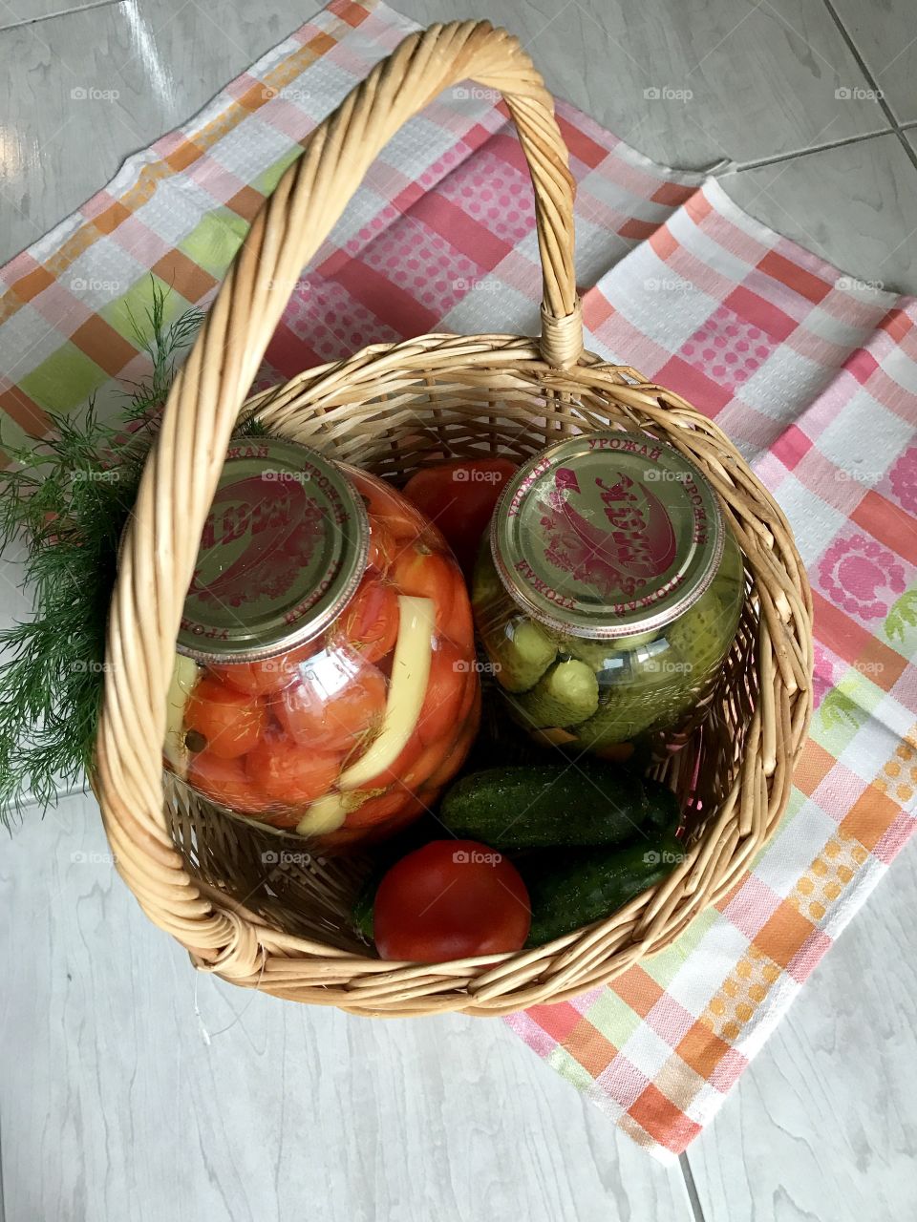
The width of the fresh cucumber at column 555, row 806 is 0.034 meters.
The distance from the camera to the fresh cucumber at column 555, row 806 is 0.561 meters.
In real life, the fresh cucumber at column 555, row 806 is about 0.100 meters long.
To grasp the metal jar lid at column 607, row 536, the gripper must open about 0.092 meters.
